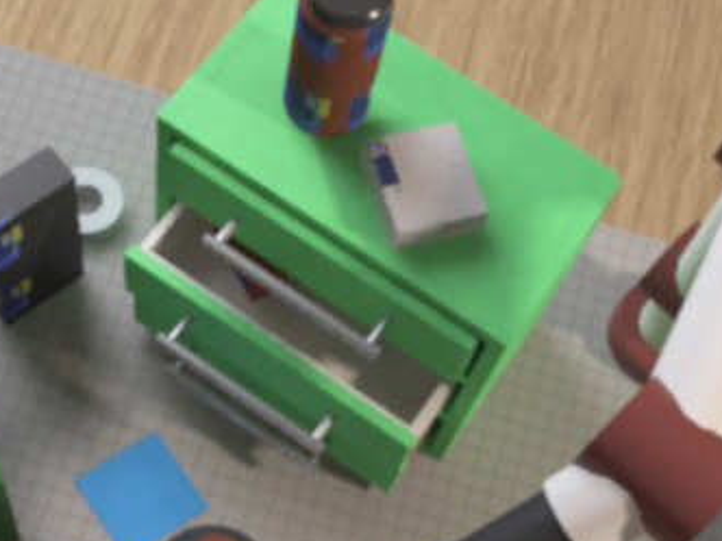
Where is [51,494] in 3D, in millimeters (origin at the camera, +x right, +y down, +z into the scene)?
(-266, 192, 1230)

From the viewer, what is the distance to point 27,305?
4.214 feet

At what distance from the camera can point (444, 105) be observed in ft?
3.743

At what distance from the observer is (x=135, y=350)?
129.9cm

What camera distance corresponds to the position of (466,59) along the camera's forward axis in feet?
8.116

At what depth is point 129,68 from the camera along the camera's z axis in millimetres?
2377

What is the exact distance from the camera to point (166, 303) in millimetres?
1184

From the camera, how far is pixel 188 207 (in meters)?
1.204

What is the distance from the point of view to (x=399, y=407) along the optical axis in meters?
1.201

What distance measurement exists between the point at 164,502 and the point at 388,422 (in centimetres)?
23.7

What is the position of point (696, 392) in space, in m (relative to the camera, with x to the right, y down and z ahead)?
(0.208, 0.075, 0.902)

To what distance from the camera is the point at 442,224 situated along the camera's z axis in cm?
106.4

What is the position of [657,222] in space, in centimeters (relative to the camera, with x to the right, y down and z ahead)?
(48.2, -7.7, 238.4)
